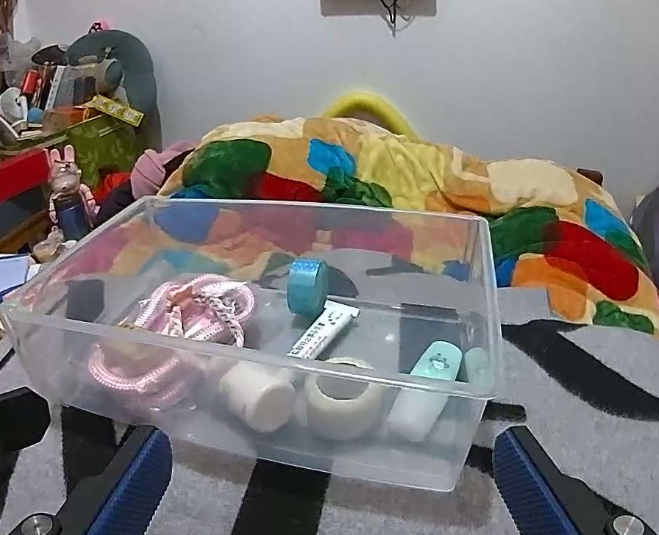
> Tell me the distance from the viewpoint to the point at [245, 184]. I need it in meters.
Approx. 0.762 m.
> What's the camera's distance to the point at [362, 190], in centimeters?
Approx. 83.0 cm.
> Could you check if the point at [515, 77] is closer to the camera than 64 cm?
Nope.
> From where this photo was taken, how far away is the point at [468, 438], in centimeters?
Approx. 16.6 cm.
